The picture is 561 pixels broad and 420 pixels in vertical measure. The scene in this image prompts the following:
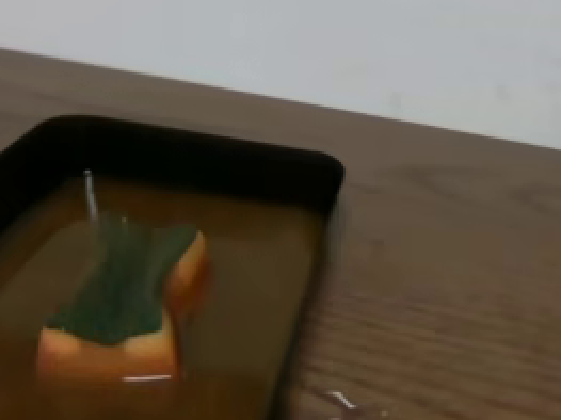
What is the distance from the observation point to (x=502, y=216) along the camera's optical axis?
474mm

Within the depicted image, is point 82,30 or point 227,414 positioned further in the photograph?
point 82,30

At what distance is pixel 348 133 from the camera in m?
0.577

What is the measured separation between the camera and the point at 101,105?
1.931 feet

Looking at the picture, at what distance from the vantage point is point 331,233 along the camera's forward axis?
17.45 inches

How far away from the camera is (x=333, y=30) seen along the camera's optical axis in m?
0.582

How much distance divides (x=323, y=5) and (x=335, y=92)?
0.074 m

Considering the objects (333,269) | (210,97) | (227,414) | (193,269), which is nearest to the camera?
(227,414)

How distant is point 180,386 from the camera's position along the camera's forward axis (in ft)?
1.061

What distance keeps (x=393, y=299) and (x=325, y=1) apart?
28.6 cm

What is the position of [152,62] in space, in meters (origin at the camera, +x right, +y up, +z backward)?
(-0.104, 0.126, -0.642)

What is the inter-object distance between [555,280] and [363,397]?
0.537ft

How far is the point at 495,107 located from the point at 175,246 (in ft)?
1.077

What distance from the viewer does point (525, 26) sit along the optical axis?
1.754 ft

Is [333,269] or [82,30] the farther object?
[82,30]

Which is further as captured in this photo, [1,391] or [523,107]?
[523,107]

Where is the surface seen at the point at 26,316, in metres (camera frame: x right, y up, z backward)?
(-0.117, -0.051, -0.363)

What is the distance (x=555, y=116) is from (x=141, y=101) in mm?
343

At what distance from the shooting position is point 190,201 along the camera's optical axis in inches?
18.14

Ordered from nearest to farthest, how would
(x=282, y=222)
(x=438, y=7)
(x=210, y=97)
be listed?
1. (x=282, y=222)
2. (x=438, y=7)
3. (x=210, y=97)

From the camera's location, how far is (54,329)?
31.8 cm

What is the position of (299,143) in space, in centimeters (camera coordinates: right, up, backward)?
(1.8, 5.1, -55.5)

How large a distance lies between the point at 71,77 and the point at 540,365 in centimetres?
46.2
